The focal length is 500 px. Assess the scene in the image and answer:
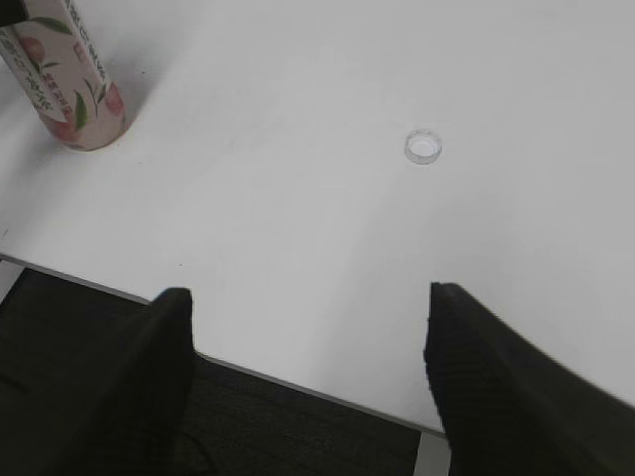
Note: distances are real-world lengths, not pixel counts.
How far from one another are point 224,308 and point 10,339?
109.8 cm

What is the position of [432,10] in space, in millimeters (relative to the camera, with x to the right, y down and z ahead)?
(118, -234, 512)

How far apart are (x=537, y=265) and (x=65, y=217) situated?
0.363 m

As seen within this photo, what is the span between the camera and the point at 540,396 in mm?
75

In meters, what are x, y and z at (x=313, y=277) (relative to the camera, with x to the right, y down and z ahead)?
(-0.003, 0.029, 0.373)

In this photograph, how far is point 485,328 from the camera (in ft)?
0.312

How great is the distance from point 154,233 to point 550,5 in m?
0.454

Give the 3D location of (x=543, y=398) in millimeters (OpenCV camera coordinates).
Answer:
(32, 23, 74)

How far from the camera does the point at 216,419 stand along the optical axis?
114.2cm

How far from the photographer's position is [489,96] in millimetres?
457

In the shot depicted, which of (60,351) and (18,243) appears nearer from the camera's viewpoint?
(18,243)

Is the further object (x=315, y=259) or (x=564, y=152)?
(x=564, y=152)

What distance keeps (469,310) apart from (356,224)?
293mm

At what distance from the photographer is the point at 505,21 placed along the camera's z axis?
1.655 ft

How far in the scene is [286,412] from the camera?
1.148 meters

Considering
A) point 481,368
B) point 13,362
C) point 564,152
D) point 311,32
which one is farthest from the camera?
point 13,362

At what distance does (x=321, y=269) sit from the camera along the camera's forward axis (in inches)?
14.82

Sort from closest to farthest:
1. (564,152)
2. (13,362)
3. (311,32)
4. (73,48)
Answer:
1. (73,48)
2. (564,152)
3. (311,32)
4. (13,362)

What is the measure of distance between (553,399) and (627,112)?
0.465m

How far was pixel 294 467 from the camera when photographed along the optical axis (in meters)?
1.095

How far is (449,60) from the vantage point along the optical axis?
0.479m

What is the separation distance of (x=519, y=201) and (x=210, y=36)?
0.329 m

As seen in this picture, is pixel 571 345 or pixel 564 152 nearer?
pixel 571 345
